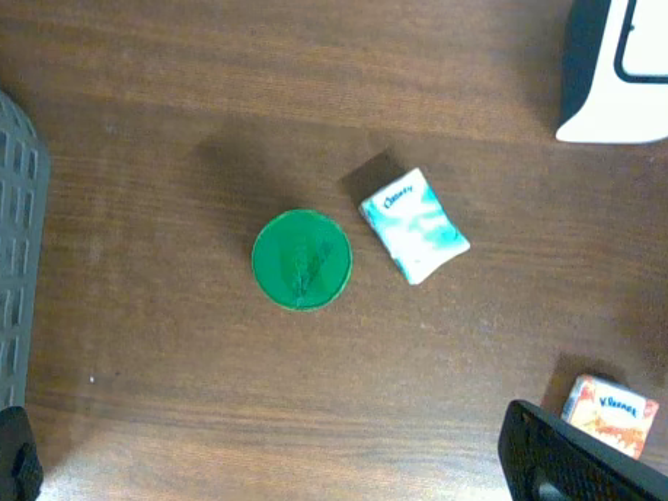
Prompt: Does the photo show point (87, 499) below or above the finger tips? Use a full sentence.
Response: In the photo, point (87, 499) is below the finger tips.

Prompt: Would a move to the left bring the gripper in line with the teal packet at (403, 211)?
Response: no

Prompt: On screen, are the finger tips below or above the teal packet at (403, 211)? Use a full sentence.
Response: The finger tips appear below the teal packet at (403, 211) in the shot.

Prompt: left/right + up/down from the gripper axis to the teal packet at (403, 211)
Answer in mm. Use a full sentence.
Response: In the gripper's frame, pointing the fingers straight at the teal packet at (403, 211) calls for a shift of 102mm to the right and 51mm down.

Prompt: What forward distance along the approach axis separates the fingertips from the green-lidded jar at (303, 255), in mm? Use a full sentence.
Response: The gripper's remaining advance to be level with the green-lidded jar at (303, 255) is 210mm.

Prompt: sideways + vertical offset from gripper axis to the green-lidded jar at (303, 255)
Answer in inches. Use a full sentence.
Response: To line the gripper up with the green-lidded jar at (303, 255) in its own frame, it should move 0.9in to the right and 2.4in down.

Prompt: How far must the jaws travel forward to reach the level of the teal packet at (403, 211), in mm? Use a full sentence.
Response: The axial distance from the jaws to the teal packet at (403, 211) is 271mm.

